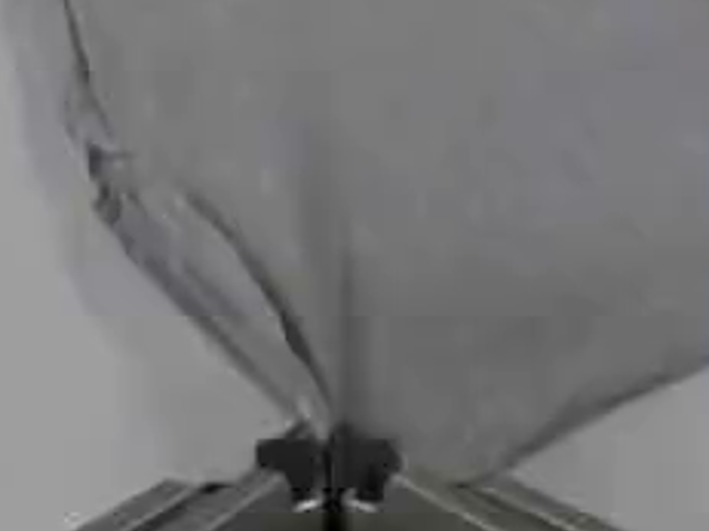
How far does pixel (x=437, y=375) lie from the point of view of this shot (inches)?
9.6 in

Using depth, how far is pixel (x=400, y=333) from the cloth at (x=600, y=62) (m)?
0.166 m

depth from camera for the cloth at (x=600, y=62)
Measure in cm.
37.1 cm

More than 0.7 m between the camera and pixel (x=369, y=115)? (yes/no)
no

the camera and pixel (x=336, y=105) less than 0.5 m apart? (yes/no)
yes

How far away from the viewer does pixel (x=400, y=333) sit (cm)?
25.5 cm

